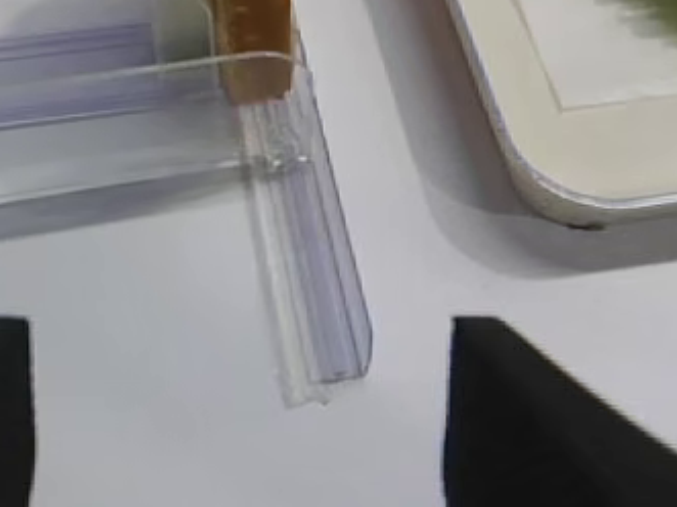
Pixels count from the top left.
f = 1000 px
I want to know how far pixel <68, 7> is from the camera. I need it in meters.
0.353 m
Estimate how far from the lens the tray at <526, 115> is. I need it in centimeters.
32.7 cm
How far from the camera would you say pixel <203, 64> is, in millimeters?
293 mm
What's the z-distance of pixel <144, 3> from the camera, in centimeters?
35.5 cm
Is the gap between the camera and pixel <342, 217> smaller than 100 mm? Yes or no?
No
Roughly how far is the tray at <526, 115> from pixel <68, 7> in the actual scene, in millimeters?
167 mm
